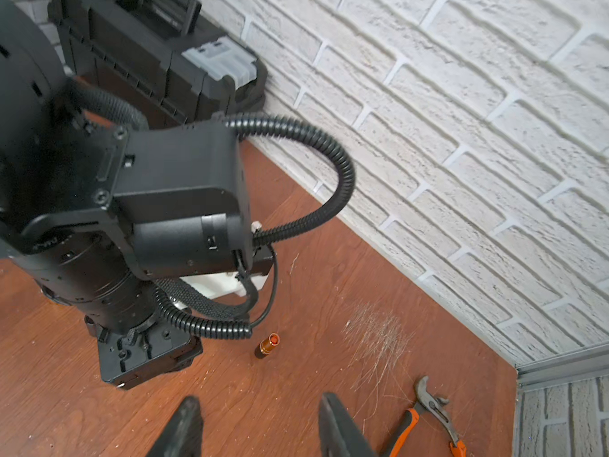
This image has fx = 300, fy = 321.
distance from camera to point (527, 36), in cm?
46.2 centimetres
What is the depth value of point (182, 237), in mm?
116 millimetres
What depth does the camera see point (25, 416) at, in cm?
30.1 centimetres
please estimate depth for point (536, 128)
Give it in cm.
50.7 centimetres
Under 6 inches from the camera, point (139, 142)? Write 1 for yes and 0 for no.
1
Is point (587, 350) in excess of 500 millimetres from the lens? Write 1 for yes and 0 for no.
1
